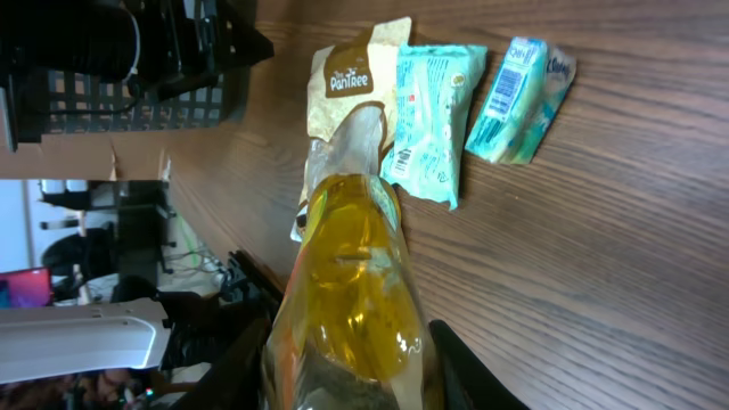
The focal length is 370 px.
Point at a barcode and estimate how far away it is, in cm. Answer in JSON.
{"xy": [509, 79], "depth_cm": 21.9}
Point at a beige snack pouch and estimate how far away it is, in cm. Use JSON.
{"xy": [350, 104], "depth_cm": 38.5}
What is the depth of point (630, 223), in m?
0.22
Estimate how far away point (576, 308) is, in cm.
24.7
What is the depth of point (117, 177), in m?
0.86
